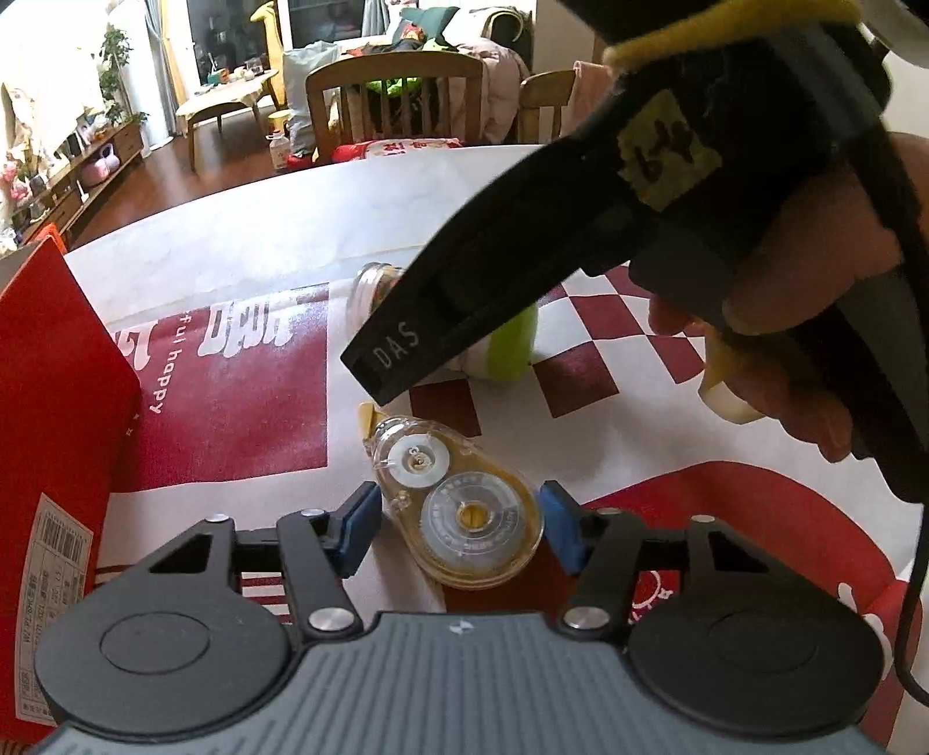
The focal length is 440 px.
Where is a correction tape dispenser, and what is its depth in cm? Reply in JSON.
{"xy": [469, 520], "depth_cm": 14.5}
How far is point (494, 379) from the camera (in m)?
0.196
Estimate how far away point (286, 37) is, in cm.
306.9
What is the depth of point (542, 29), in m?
1.377
